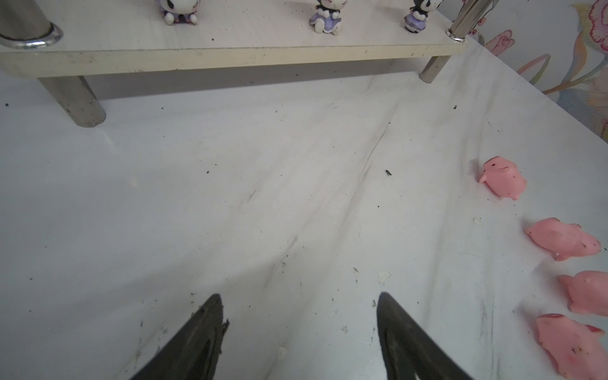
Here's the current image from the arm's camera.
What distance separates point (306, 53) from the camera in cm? 20.9 cm
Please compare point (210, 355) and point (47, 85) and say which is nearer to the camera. Point (210, 355)
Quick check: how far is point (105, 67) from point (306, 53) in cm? 15.9 cm
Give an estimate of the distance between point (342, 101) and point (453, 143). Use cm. 16.4 cm
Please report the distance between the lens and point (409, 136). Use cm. 28.0 cm
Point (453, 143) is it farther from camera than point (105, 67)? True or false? True
